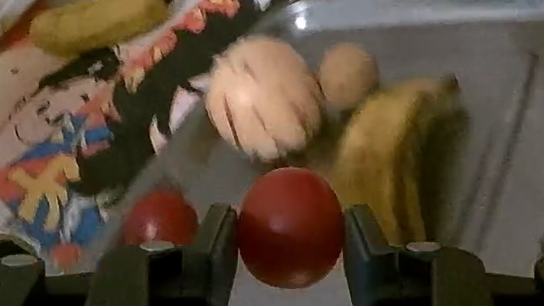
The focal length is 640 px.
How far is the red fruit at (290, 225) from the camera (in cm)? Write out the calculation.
Real size ≈ 2.5 cm
Opposite edges: (290, 167), (290, 287)
Size in pixels = 287 - 167 = 120 px
Distance from the camera = focal length * real size / size in pixels = 640 * 2.5 / 120 = 13.3 cm
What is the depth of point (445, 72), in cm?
27.1
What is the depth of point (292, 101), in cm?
26.0
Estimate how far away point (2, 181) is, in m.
0.33
